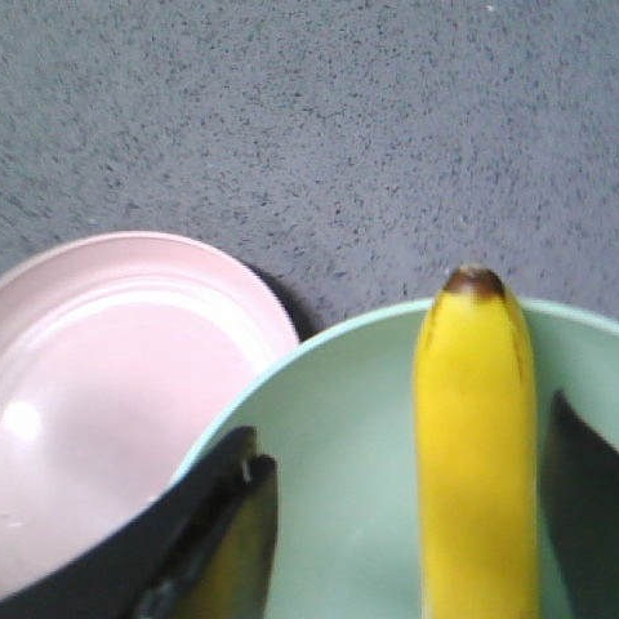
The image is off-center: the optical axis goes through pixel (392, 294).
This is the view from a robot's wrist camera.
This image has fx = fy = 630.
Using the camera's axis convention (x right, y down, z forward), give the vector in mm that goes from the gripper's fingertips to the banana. (21, 5, 64)
